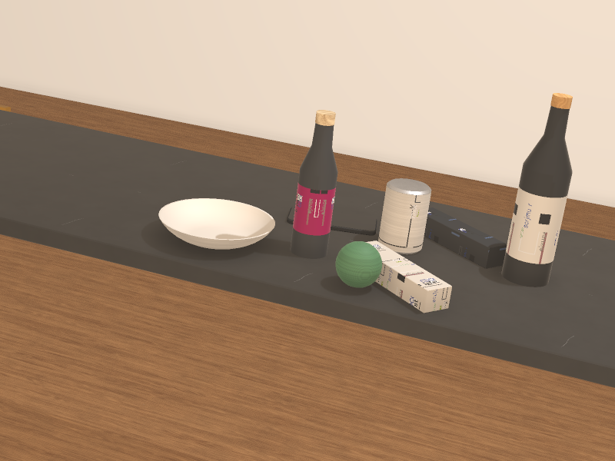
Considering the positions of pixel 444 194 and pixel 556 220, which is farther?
pixel 444 194

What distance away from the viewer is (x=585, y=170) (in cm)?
502.0

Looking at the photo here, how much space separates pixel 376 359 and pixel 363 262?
1774 mm

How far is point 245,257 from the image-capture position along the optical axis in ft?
5.195

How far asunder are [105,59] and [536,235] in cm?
438.6

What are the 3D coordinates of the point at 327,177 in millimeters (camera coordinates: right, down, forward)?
(30, -81, 1566)

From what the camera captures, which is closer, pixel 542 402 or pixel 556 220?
pixel 556 220

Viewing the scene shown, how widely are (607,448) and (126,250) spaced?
5.971 feet

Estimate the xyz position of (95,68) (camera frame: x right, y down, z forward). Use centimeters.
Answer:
(-117.3, -89.6, 563.6)

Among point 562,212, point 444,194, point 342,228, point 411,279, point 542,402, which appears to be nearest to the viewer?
point 411,279

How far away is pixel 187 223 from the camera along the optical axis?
5.477 feet

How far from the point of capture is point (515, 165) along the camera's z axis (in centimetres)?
511.5

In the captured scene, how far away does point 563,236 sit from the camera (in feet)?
6.086

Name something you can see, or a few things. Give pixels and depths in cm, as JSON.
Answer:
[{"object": "box", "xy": [411, 281], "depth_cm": 148.0}, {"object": "bottle", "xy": [540, 202], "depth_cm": 155.9}]

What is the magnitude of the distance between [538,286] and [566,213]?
3.355 meters

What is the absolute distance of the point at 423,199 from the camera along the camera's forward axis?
5.396ft

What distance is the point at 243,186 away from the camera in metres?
1.910

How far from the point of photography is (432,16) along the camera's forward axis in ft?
16.434
